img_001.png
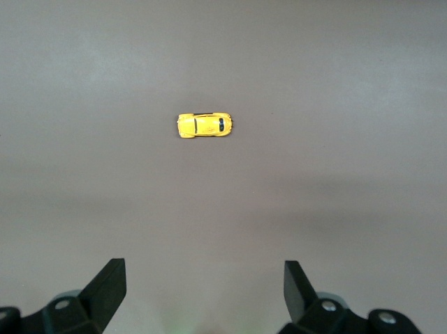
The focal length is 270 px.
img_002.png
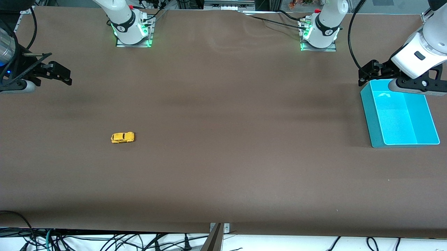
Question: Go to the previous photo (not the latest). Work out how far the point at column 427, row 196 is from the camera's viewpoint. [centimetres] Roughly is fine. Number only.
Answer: 59

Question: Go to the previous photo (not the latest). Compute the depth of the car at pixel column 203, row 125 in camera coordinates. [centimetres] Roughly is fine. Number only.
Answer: 52

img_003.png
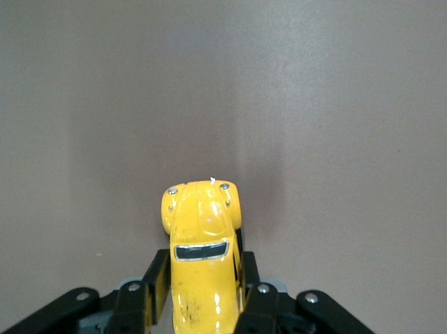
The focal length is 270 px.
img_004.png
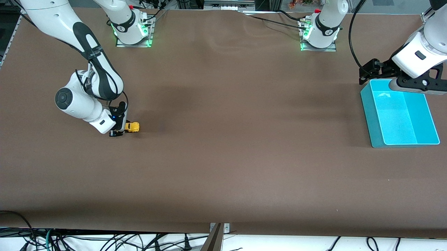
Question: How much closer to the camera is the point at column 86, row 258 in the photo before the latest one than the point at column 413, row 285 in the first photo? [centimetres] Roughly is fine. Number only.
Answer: 45

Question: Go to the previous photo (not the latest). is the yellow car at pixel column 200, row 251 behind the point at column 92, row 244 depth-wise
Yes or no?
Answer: no

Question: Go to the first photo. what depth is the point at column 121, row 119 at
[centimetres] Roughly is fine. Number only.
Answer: 55

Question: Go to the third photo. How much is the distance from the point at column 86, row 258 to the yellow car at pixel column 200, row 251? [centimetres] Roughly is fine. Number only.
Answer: 9

